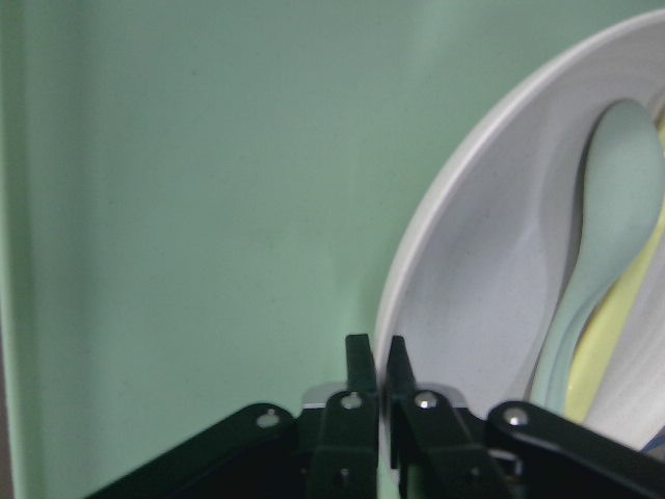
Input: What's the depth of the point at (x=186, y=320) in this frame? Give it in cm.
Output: 16 centimeters.
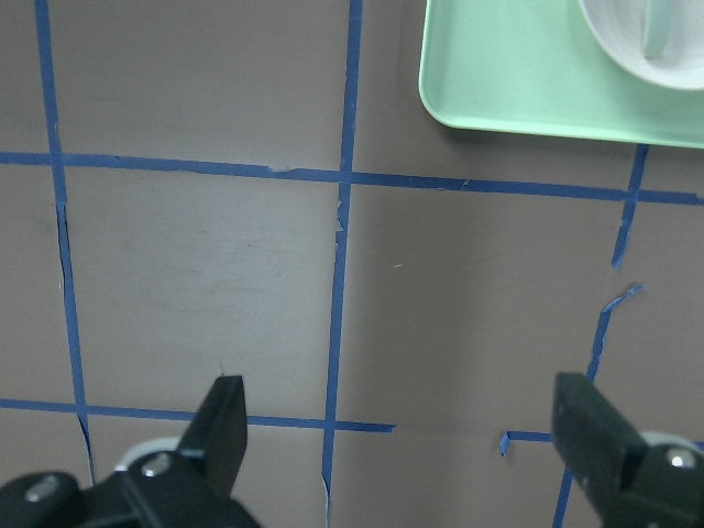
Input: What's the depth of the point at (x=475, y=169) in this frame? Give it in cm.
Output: 42 centimeters.
